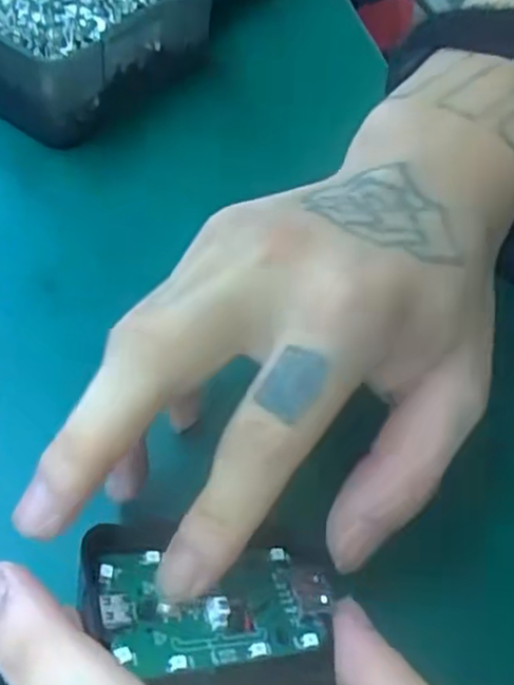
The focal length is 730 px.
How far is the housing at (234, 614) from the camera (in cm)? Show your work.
Edge pixels: (79, 596), (331, 629)
Physical size ≈ 6.6 cm
Size in pixels = √((331 - 79)² + (629 - 596)²) = 254 px
Depth = focal length × physical size / size in pixels = 730 × 6.6 / 254 = 19.0 cm
